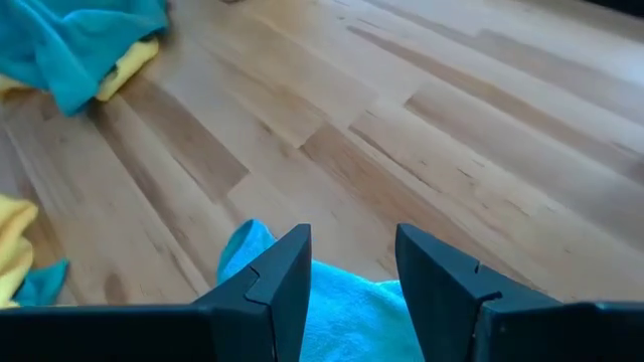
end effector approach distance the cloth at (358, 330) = 61 mm
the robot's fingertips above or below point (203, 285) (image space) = above
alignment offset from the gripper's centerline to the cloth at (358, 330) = right by 8 mm and down by 101 mm
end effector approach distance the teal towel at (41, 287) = 139 mm
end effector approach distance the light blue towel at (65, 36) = 289 mm
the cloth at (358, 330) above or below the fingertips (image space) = below
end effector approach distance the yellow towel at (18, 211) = 181 mm
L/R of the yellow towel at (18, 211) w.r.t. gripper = left
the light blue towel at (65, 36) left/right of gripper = left
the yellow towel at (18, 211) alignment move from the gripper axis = left by 305 mm and down by 79 mm
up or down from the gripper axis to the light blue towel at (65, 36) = up
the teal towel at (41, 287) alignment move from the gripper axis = left by 265 mm and down by 132 mm
